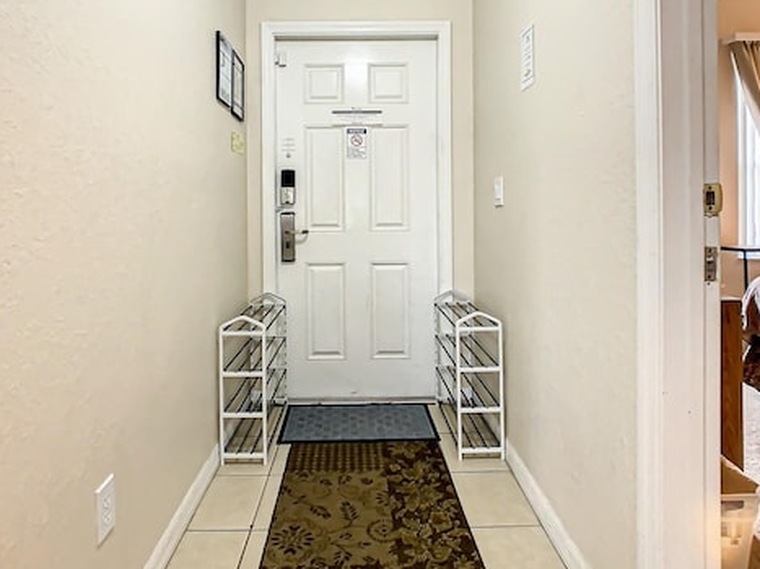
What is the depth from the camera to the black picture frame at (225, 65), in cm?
235.6
